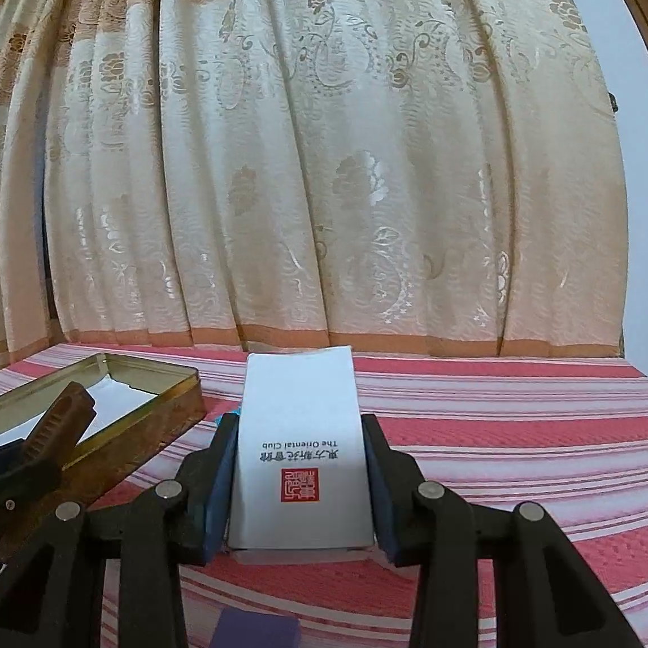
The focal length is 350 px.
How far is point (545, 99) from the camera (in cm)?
31.4
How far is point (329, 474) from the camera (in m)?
0.095
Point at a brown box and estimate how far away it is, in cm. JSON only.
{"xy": [99, 462], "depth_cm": 23.4}
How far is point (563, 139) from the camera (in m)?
0.329
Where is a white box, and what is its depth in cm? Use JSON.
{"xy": [300, 503], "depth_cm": 9.0}
